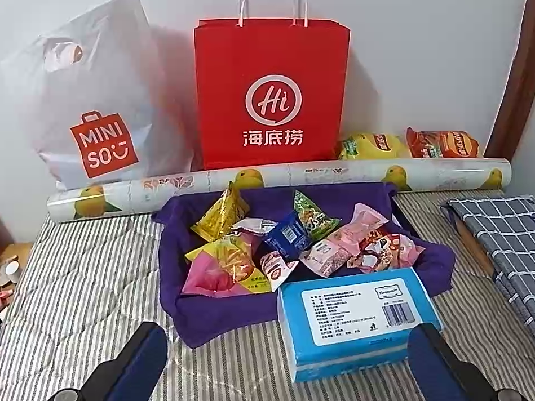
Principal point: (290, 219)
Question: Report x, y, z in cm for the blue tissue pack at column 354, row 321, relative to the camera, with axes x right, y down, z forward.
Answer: (6.4, 8.3, 31.6)

